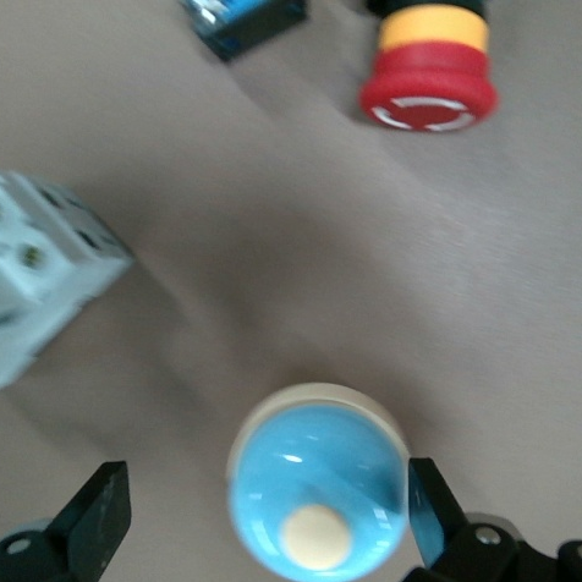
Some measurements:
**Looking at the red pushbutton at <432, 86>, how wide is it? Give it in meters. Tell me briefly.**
Looks like 0.033 m.

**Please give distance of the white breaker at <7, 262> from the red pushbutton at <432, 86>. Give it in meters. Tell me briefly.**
Around 0.123 m.

